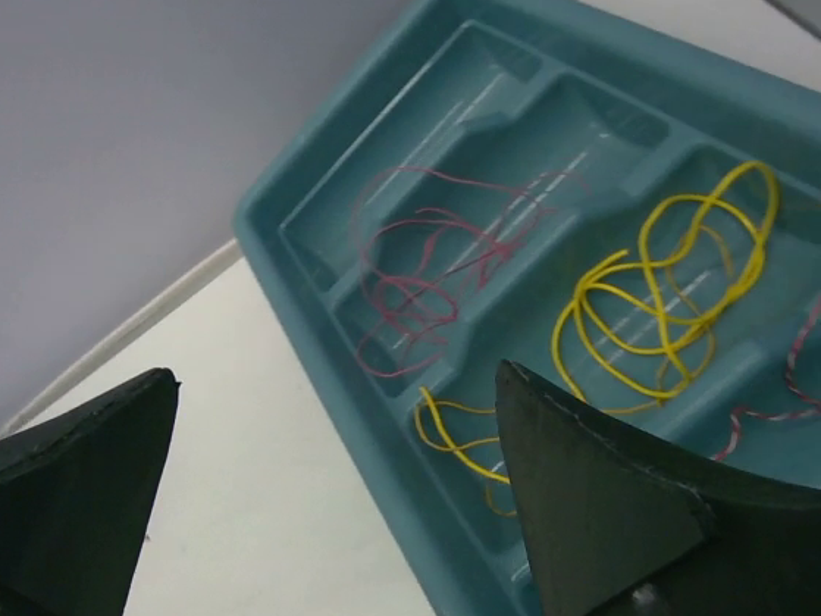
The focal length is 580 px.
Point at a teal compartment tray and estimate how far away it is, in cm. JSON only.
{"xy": [503, 81], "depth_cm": 50.4}
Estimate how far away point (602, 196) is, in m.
0.343
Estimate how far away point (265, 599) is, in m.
0.458
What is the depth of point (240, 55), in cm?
51.9
